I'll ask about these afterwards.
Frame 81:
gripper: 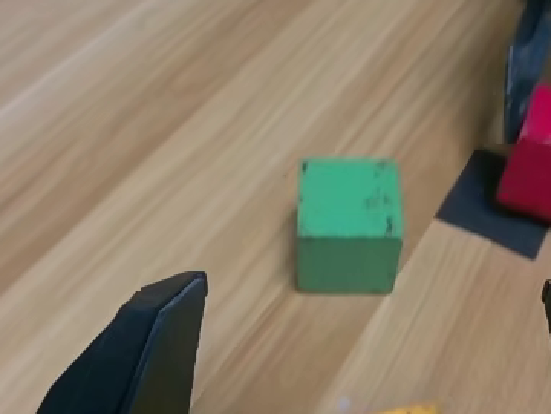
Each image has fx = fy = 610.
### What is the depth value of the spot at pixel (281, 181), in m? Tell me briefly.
About 0.287 meters.

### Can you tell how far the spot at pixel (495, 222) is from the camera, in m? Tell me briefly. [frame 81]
Roughly 0.266 meters.

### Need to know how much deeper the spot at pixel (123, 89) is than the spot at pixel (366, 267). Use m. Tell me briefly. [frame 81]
Something like 0.108 meters.

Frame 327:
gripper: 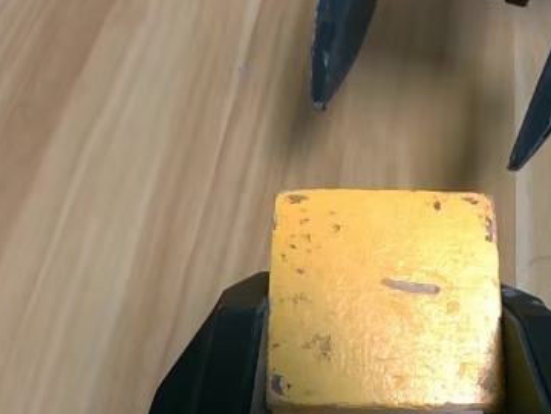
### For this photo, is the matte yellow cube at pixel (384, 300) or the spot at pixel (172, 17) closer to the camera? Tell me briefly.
The matte yellow cube at pixel (384, 300) is in front.

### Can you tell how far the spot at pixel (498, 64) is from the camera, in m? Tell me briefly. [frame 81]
I'd estimate 0.340 meters.

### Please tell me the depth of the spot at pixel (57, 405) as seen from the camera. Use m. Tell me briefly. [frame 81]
0.078 meters, roughly.

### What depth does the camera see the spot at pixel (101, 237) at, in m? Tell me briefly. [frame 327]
Roughly 0.260 meters.

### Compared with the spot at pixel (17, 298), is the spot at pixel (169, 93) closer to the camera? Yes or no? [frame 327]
No.

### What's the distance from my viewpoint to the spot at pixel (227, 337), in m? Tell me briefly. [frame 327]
Estimated at 0.097 meters.

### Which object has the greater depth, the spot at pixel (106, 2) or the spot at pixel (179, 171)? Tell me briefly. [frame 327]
Farther: the spot at pixel (106, 2)

